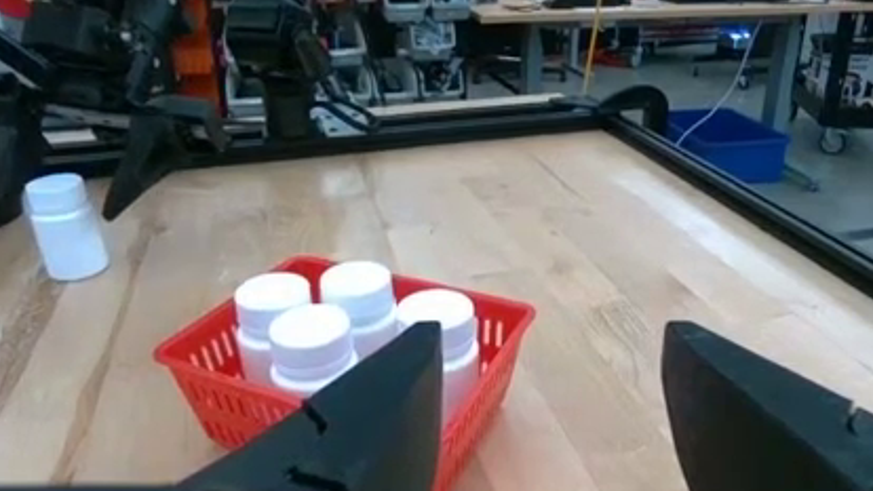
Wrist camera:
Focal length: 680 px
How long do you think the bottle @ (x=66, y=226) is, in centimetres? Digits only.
7.3
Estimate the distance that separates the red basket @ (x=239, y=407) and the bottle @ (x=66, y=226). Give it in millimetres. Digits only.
256
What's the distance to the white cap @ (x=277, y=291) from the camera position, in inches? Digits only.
13.0
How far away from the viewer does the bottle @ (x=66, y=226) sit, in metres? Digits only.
0.466
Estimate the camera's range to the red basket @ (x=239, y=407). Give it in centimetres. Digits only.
30.2
